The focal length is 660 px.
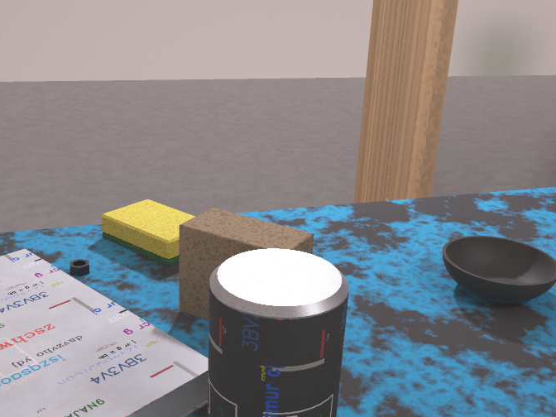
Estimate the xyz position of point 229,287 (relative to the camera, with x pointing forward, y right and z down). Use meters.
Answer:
(0.333, -0.025, 0.040)

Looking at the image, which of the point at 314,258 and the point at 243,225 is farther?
the point at 243,225

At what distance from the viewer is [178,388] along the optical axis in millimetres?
392

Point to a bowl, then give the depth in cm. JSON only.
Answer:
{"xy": [500, 267], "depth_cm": 61.0}

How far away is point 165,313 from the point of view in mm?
519

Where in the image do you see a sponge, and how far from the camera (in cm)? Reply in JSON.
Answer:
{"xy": [146, 230], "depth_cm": 60.5}

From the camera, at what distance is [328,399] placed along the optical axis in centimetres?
34.9

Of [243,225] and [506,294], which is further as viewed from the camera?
[506,294]

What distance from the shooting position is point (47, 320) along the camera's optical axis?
45.3cm

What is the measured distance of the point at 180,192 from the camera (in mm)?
2632

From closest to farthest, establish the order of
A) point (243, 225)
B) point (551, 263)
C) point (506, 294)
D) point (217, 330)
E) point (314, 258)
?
point (217, 330)
point (314, 258)
point (243, 225)
point (506, 294)
point (551, 263)

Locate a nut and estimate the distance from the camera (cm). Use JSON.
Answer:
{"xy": [79, 267], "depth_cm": 56.6}

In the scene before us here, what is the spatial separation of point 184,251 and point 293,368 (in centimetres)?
19.6

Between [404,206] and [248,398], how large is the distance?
474mm

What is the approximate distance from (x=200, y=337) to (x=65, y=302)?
10.1 centimetres

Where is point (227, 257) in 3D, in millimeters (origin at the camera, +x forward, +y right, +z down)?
(482, -37, 36)

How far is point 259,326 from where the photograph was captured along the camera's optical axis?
31.9 centimetres

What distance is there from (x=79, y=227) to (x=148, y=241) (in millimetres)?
107

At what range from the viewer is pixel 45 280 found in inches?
19.97

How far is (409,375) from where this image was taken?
0.458 meters
